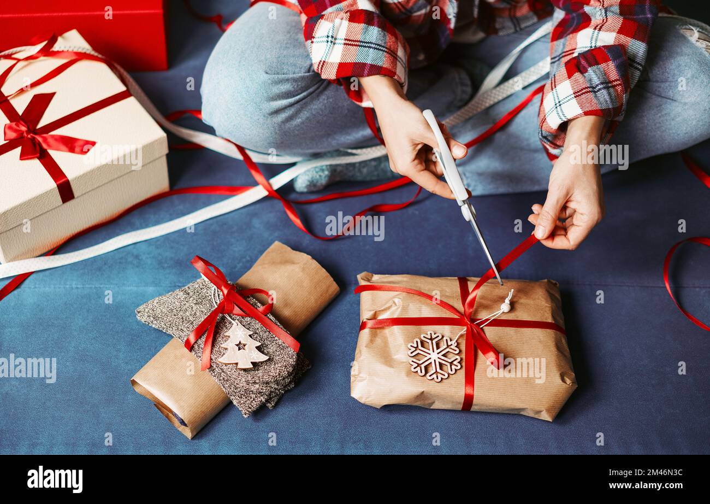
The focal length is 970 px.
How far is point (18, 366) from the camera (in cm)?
116.0
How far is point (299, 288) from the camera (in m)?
1.202
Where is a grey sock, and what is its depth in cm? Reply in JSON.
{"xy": [343, 174], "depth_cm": 136.6}
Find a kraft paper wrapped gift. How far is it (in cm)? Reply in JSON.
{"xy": [492, 386], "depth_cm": 111.1}
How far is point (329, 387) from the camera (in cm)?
117.0
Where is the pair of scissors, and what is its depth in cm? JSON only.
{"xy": [457, 184], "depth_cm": 107.4}
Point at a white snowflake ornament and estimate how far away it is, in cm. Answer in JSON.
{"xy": [435, 356], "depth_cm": 111.4}
